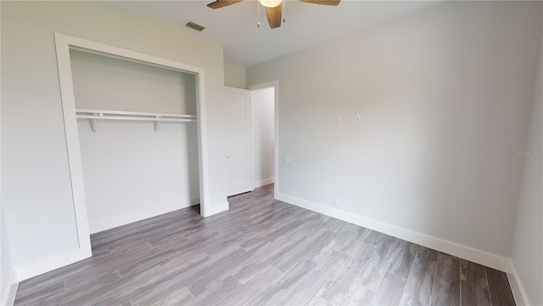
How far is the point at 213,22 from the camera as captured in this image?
2.65 m

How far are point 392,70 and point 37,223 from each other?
4303 millimetres

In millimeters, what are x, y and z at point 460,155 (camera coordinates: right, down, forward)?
(2074, 33, 2227)

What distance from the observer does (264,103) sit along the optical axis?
500 cm

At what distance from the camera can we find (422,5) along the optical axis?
2.28 m

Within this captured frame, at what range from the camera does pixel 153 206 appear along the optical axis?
10.9 ft

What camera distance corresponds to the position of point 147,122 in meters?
3.18

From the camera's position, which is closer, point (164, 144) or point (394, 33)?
point (394, 33)

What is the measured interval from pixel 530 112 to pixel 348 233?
87.4 inches

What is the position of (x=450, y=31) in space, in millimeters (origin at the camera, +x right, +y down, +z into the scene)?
(1937, -1314, 2188)

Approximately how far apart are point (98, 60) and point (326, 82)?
3.24 metres

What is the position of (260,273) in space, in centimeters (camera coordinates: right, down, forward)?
(-11, 122, 206)

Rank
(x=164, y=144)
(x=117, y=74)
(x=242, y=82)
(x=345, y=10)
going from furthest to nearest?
(x=242, y=82) → (x=164, y=144) → (x=117, y=74) → (x=345, y=10)

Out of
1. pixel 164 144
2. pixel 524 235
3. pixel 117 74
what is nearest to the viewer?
pixel 524 235

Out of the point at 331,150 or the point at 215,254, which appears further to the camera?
the point at 331,150

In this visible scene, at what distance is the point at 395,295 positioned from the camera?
1790 millimetres

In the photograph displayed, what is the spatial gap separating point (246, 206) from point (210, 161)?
1100 millimetres

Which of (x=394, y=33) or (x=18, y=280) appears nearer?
(x=18, y=280)

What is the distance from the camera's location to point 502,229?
2.07 m

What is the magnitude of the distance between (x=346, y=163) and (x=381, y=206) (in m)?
0.76

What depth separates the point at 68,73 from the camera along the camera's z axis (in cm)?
207

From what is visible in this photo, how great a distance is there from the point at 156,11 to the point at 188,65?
0.71 metres

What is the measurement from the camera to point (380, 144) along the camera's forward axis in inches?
109
